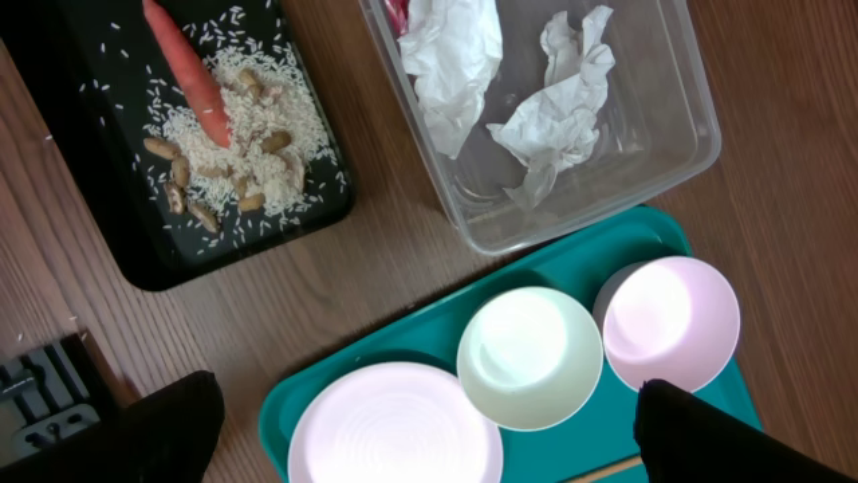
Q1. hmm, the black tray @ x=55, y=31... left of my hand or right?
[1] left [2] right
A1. 1

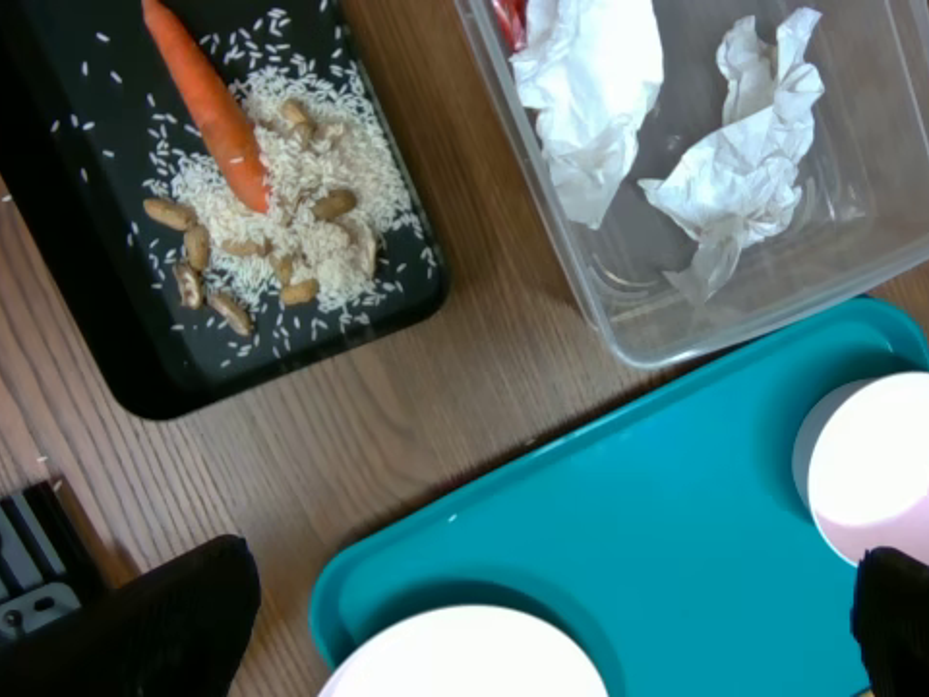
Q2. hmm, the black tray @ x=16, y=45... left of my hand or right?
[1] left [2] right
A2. 1

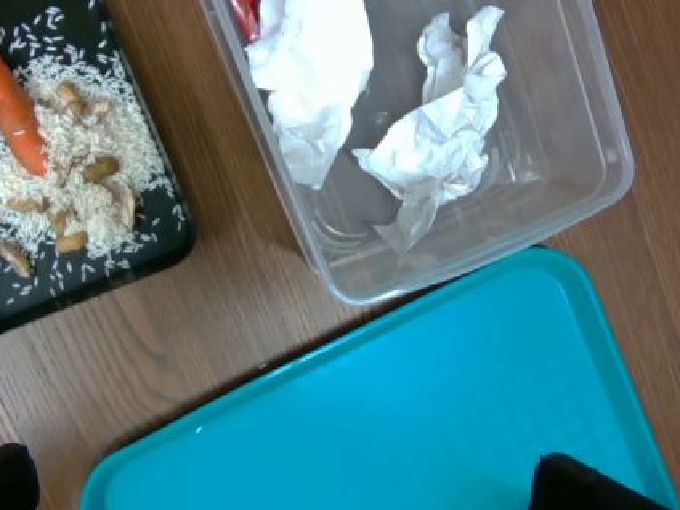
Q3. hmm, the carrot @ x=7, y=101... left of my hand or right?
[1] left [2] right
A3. 1

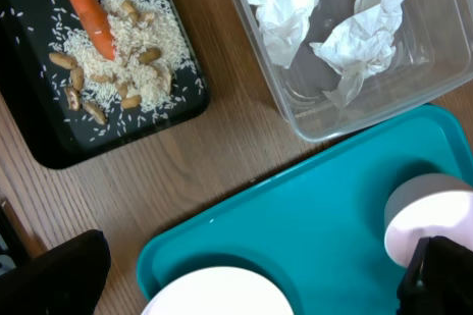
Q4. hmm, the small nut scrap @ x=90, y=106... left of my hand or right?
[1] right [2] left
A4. 2

